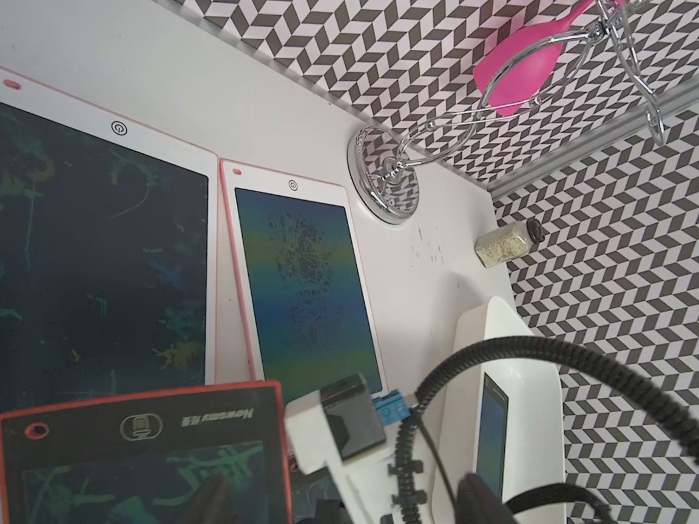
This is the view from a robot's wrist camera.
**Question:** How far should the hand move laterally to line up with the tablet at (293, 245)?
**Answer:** 0.029 m left, approximately.

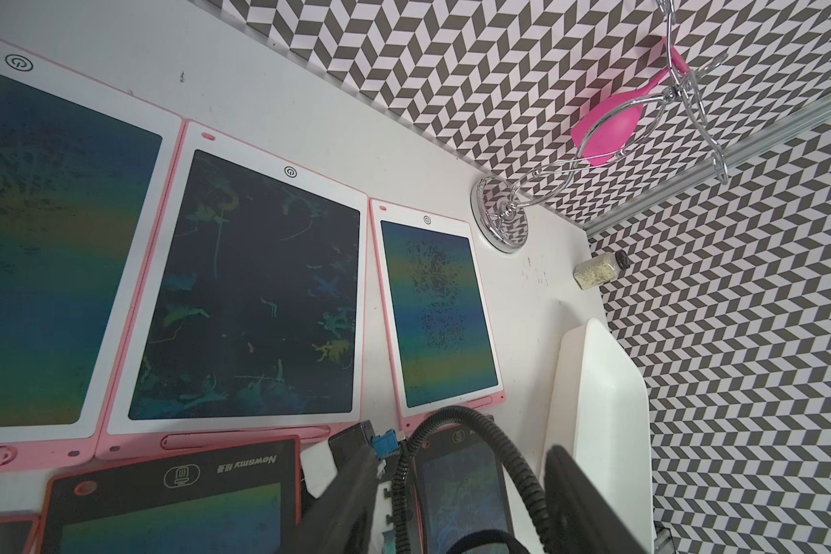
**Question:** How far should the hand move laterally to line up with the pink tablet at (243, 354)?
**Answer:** 0.182 m left, approximately.

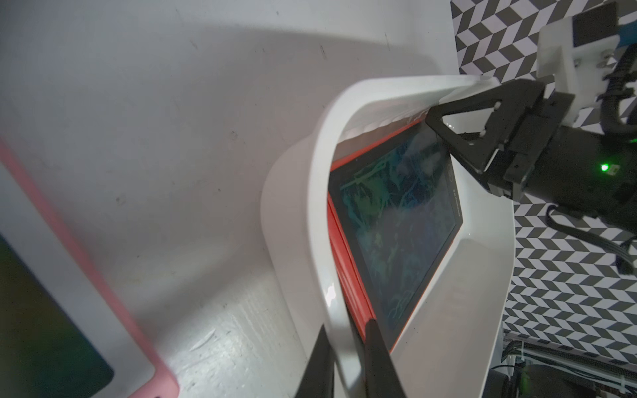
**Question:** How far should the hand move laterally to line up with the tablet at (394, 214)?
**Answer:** 0.044 m right, approximately.

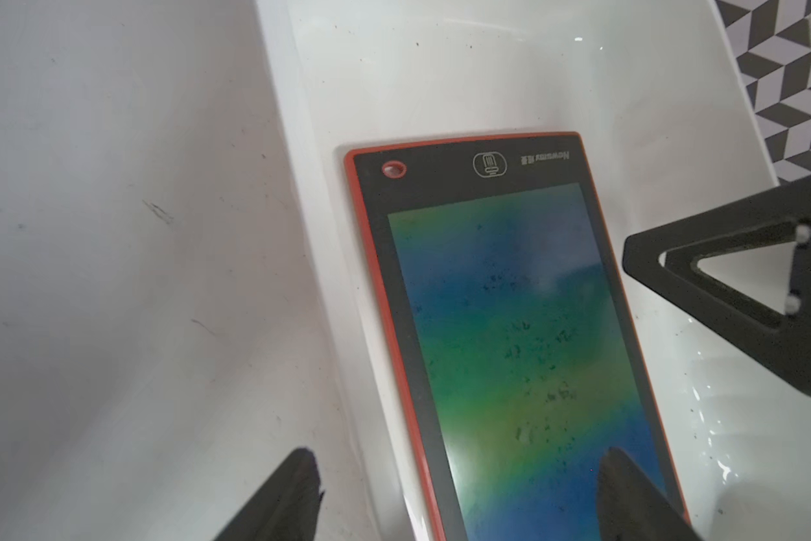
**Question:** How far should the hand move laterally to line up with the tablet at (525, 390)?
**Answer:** 0.040 m right, approximately.

